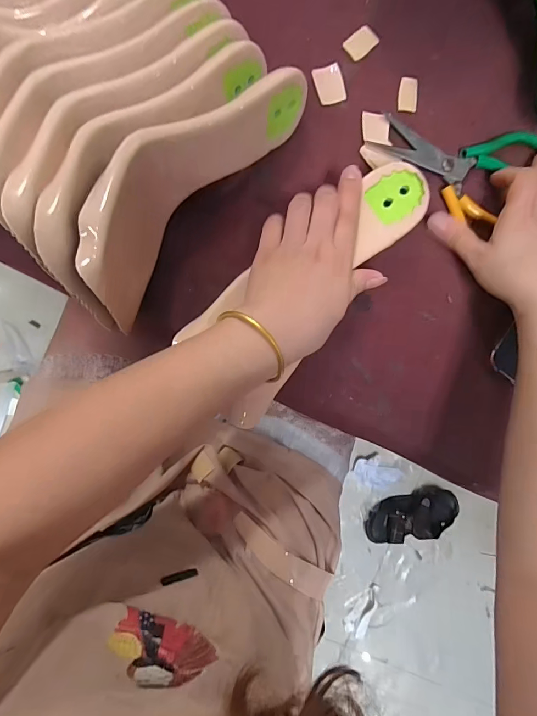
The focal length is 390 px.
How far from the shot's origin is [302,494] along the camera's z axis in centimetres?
38.9

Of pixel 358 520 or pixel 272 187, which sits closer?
pixel 272 187

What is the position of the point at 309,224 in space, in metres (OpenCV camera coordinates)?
(0.031, -0.099, 0.291)

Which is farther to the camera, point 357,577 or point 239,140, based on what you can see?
point 357,577

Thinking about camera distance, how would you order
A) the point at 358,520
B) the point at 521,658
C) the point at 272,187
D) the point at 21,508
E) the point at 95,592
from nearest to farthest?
the point at 21,508 < the point at 521,658 < the point at 95,592 < the point at 272,187 < the point at 358,520

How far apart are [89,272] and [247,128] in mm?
163

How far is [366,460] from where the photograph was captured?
3.466ft

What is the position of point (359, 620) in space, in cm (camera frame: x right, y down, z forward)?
(24.5, 70.8, 105.5)

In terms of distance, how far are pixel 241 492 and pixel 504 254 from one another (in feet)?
1.045

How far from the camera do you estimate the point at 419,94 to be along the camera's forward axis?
14.02 inches

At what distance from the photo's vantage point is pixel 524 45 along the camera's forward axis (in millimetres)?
375

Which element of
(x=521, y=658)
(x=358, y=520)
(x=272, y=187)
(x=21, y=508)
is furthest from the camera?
(x=358, y=520)

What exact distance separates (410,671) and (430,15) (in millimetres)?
1355

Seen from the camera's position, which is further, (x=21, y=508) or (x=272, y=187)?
(x=272, y=187)

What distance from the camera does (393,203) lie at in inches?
12.35

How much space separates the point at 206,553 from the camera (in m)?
0.358

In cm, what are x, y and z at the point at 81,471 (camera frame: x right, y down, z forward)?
(-10.1, 6.1, 21.0)

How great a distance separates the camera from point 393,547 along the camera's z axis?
1086mm

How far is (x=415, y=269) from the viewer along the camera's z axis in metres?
0.353

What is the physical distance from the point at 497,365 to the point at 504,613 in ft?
0.655

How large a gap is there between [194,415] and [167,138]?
0.184 m

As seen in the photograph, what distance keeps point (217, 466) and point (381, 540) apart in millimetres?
799

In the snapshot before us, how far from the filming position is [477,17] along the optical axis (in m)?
0.367
